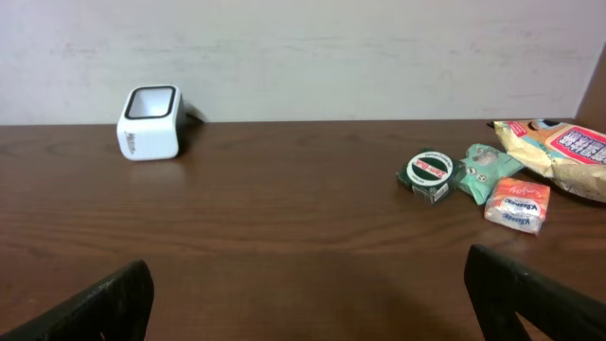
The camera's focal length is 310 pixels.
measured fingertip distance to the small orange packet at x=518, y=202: 34.8 centimeters
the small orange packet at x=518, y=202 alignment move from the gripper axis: right: 24.3 centimeters, down: 10.4 centimeters
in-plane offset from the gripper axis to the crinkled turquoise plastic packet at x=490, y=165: right: 25.3 centimeters, down: 9.4 centimeters
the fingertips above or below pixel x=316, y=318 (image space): above
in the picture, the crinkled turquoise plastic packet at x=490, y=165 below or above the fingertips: above
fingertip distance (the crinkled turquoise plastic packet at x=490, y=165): 40.6 centimeters
